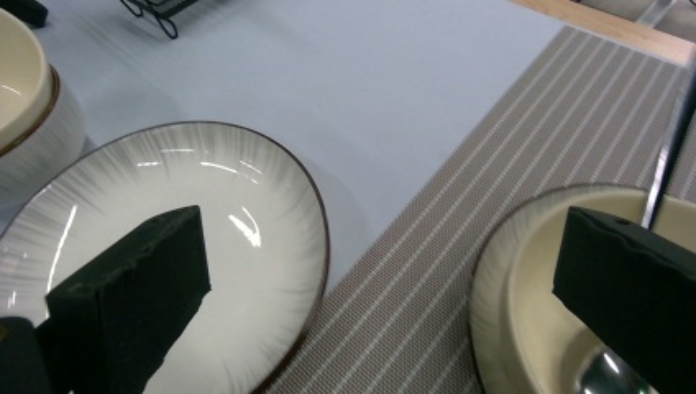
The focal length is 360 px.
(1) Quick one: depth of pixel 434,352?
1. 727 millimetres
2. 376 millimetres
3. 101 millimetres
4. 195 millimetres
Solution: 4.
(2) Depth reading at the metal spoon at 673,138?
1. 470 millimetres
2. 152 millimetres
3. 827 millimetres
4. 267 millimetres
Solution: 2.
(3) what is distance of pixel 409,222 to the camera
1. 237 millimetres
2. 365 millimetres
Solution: 1.
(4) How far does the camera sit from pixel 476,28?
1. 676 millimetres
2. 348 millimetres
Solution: 2.
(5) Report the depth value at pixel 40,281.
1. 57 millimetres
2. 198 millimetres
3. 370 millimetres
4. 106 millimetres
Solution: 2.
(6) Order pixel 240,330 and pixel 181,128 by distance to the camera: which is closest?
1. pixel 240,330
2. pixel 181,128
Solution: 1.
